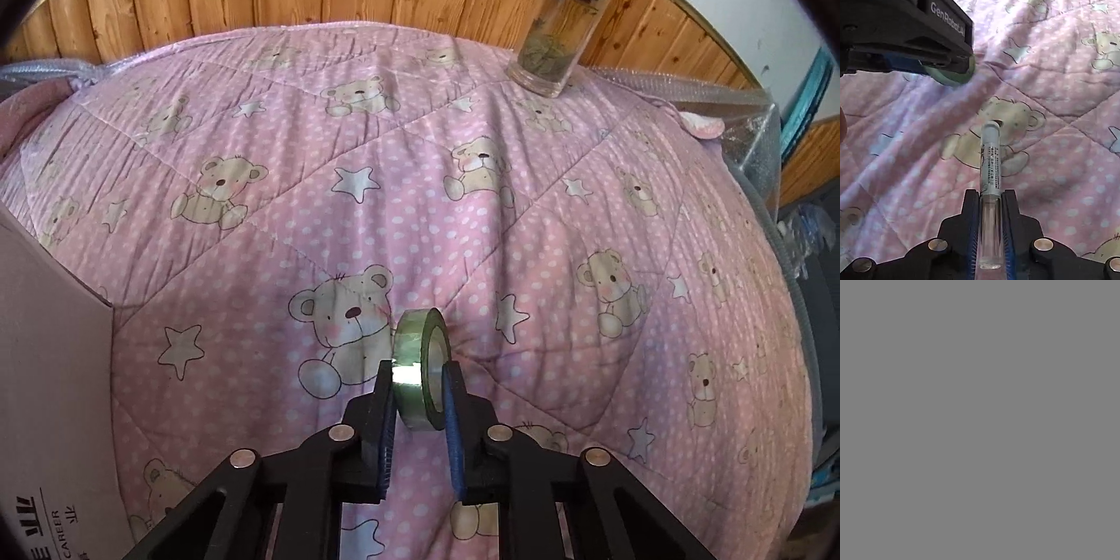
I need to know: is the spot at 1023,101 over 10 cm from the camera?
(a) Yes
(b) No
(a) Yes
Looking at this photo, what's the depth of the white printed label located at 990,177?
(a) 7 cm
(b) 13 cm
(b) 13 cm
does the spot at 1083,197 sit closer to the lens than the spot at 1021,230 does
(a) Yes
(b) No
(b) No
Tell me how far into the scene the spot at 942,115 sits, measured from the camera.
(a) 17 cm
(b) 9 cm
(a) 17 cm
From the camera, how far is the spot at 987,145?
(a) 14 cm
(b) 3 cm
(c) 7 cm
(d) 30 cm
(a) 14 cm
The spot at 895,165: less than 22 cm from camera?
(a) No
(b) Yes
(b) Yes
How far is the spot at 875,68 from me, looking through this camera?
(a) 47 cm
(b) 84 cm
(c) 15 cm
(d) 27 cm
(c) 15 cm
